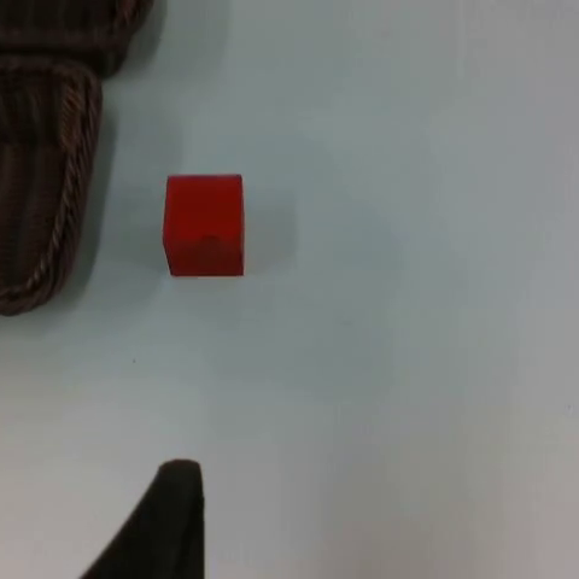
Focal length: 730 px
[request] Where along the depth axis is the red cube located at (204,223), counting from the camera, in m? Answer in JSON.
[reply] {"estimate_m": 0.451}
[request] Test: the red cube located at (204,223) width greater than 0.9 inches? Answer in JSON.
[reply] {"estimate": true}
